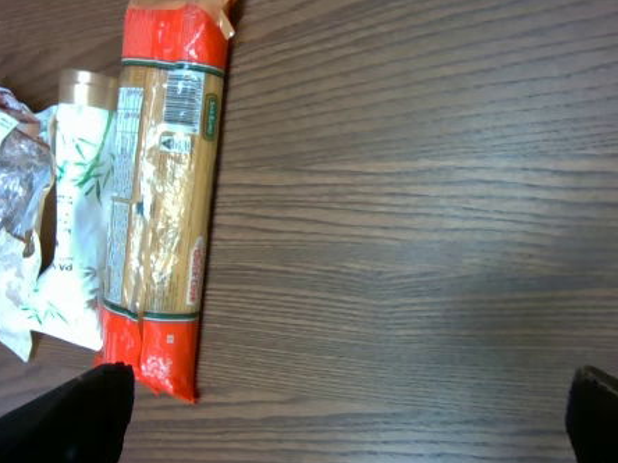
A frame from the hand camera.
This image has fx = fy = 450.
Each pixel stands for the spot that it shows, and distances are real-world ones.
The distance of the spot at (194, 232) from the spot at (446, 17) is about 229 millimeters.
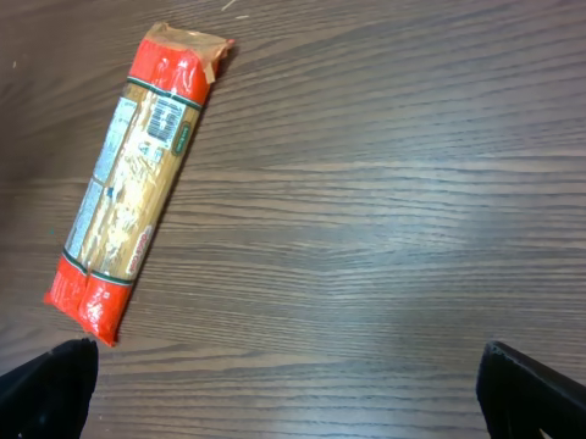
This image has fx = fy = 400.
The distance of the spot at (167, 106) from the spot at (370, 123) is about 183 millimeters.
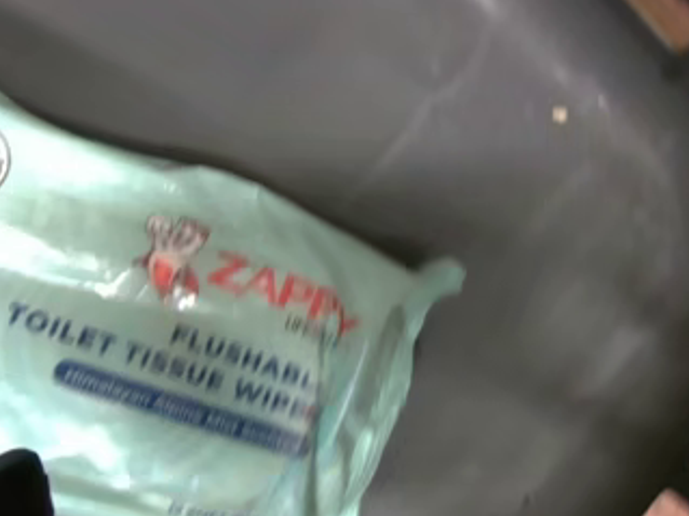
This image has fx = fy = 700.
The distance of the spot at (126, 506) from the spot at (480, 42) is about 124 millimeters.
